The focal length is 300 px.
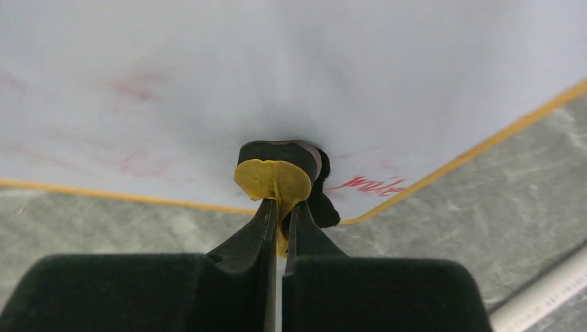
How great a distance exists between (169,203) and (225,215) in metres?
0.037

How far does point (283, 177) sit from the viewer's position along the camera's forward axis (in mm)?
123

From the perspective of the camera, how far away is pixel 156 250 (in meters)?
0.206

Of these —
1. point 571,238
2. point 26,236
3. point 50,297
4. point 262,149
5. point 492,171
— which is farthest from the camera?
point 571,238

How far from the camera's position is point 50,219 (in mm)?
182

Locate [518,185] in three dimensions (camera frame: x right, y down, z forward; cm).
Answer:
(19.8, 1.9, 26.8)

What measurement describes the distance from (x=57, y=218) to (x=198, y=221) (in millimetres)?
83

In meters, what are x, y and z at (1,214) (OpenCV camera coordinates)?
(-0.175, 0.029, 0.175)

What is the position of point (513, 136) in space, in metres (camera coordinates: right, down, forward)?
(0.179, -0.023, 0.248)

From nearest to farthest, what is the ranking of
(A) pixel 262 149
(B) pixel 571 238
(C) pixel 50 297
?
1. (C) pixel 50 297
2. (A) pixel 262 149
3. (B) pixel 571 238

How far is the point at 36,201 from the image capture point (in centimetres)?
17.7

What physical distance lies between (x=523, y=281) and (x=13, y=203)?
0.443 metres

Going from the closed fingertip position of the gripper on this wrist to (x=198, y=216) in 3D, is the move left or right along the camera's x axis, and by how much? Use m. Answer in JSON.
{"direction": "left", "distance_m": 0.063}

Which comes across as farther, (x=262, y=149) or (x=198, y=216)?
(x=198, y=216)

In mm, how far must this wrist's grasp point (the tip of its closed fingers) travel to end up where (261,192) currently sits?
23

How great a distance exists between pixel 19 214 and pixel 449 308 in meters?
0.235

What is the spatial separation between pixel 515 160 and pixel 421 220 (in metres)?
0.097

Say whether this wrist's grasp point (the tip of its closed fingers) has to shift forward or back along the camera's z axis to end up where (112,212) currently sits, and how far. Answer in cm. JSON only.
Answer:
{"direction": "forward", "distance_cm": 4.1}

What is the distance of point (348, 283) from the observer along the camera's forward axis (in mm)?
31

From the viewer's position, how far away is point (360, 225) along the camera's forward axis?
9.45 inches

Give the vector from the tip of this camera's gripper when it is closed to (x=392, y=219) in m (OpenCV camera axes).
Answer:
(0.082, 0.026, 0.097)

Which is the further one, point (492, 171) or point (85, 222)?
point (492, 171)

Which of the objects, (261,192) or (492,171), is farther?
(492,171)

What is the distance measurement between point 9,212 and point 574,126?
426 millimetres

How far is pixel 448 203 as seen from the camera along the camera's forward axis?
0.835ft

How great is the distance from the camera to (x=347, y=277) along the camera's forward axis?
0.104 ft

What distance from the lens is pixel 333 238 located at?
23.8 cm
